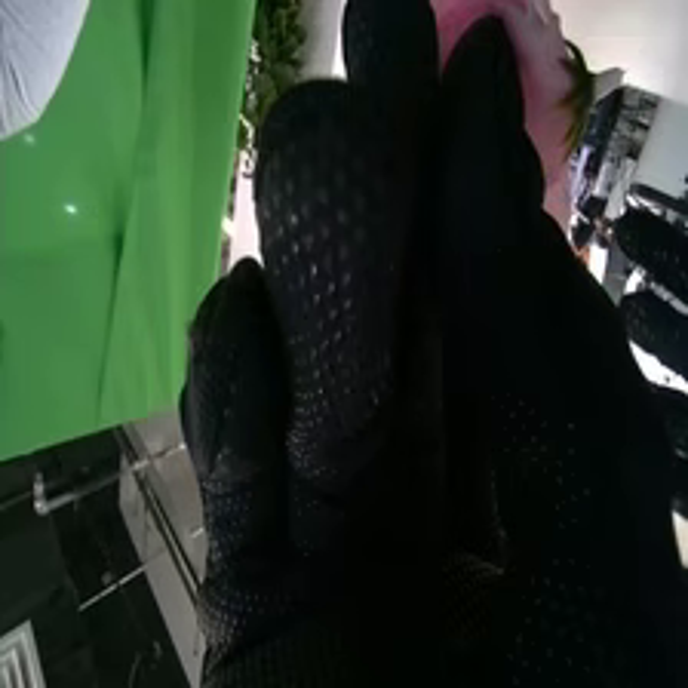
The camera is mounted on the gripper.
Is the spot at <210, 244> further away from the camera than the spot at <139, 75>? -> Yes.
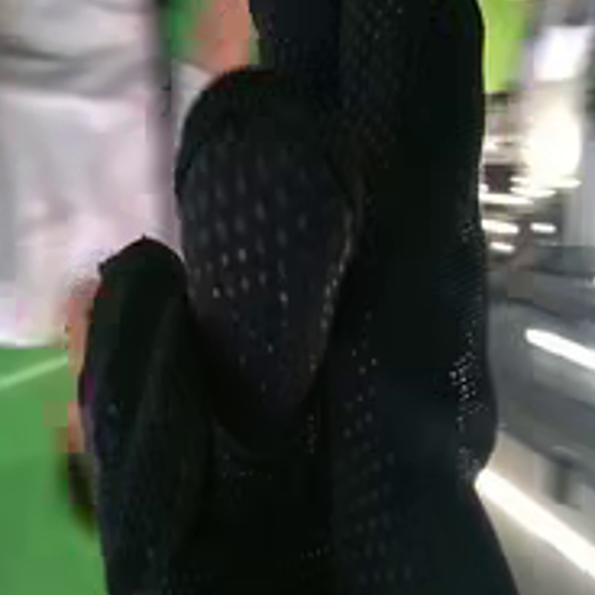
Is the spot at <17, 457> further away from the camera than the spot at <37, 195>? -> Yes.
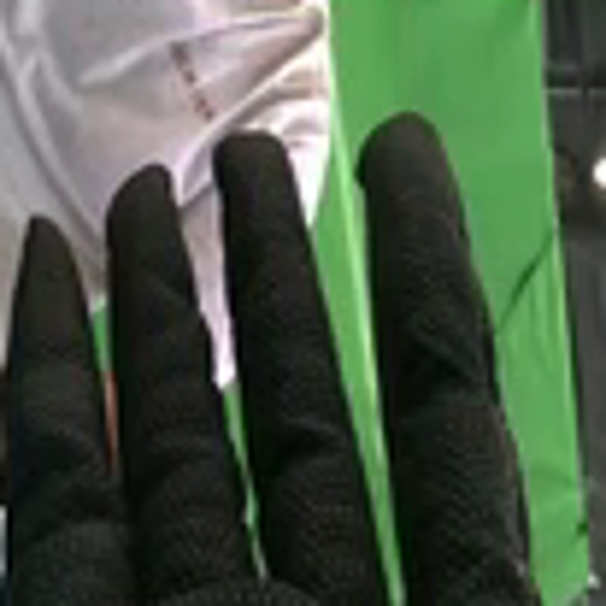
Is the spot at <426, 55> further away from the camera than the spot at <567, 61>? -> No.
